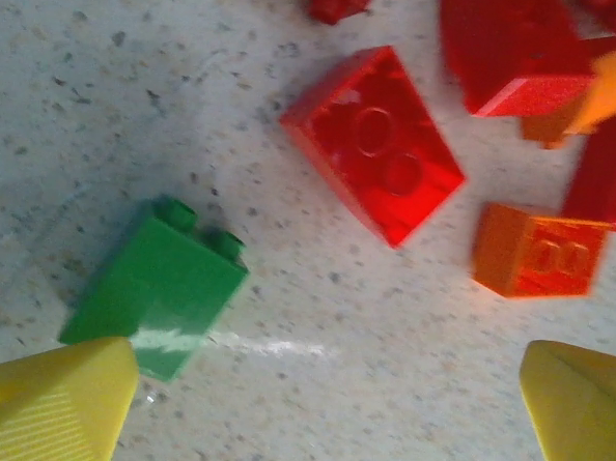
<question>To set a cup down right next to the orange brick at <537, 253>, which side of the image should it go on, left or right? Format: JSON</question>
<answer>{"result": "right"}</answer>
<question>To set a cup at the far left of the pair in the image, next to which object should it go, the orange brick at <537, 253> or the glossy red brick at <373, 145>? Format: JSON</question>
<answer>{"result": "the glossy red brick"}</answer>
<question>If the robot visits the glossy red brick at <373, 145> first and then the loose green brick at <156, 295>, which way does it travel between them, left or right? Format: JSON</question>
<answer>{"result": "left"}</answer>
